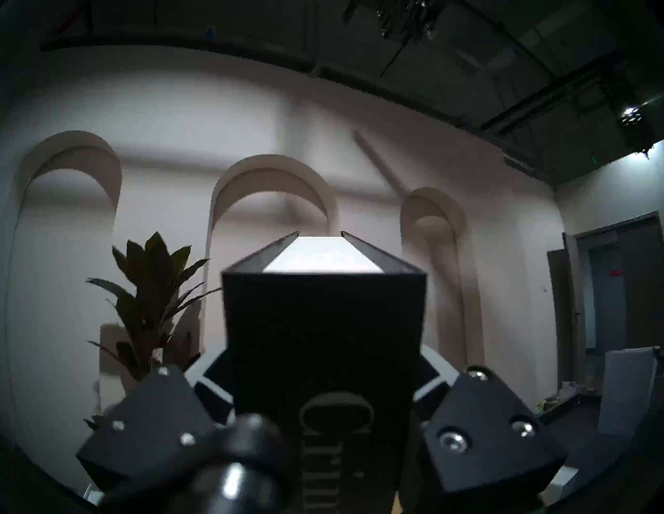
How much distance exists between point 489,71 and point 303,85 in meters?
3.837

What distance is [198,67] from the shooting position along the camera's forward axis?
1519mm

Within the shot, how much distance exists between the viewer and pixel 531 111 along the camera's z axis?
9.719 feet

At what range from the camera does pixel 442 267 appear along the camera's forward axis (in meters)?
2.172

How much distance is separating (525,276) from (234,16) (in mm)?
4504

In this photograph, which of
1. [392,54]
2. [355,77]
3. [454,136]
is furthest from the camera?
[392,54]

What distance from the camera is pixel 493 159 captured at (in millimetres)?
2562

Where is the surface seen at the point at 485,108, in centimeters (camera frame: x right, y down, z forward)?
(285.1, -260.8, 398.7)

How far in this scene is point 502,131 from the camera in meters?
3.416

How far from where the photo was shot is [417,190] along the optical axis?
2.043m

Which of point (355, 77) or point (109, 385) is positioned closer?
point (109, 385)

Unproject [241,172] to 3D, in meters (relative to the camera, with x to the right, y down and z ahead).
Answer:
(-0.570, -0.561, 1.676)

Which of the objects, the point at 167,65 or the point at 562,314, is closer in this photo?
the point at 167,65

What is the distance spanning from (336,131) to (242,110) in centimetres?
67.7

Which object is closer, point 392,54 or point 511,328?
point 511,328

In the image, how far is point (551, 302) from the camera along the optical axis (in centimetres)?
281.9

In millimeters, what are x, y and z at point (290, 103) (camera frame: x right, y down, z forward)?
(-255, -1088, 1723)

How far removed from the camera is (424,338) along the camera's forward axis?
1949mm

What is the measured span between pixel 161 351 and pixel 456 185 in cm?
247.7

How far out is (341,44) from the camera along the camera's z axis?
10.416ft

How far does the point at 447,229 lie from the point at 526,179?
2.088 metres

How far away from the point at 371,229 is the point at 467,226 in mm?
1041

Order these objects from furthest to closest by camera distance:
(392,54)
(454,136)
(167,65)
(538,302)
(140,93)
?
(392,54) → (538,302) → (454,136) → (167,65) → (140,93)
